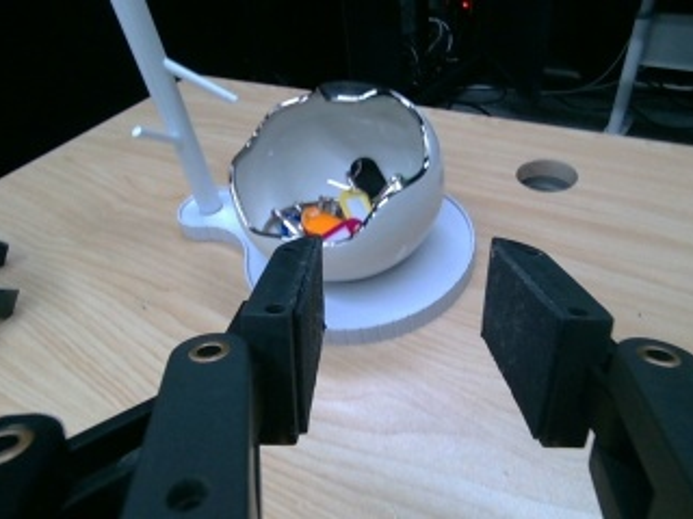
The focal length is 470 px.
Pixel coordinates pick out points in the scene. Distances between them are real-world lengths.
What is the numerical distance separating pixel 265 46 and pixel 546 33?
863 millimetres

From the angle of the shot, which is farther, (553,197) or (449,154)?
(449,154)

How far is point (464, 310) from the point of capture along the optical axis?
30.0cm

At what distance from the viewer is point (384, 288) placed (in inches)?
12.10

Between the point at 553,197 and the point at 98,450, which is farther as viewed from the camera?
the point at 553,197

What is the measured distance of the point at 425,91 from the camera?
1770 mm

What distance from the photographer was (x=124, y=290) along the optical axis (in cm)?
37.2

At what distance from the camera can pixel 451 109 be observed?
6.109ft

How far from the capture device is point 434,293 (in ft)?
0.974

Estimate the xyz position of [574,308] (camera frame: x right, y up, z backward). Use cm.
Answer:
(3.7, -0.8, -7.4)

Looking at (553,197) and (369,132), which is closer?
(369,132)

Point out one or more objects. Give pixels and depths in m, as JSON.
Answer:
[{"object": "thin white post", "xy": [163, 98], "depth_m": 0.339}, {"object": "white egg-shaped bowl", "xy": [386, 232], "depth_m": 0.263}]

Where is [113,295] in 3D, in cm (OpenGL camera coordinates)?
(-17.9, -2.8, -37.0)

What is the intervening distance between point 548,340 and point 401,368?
20.8 centimetres

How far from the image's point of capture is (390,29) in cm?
154.7

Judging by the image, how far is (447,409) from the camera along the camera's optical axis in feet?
0.831

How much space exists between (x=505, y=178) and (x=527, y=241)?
84 mm
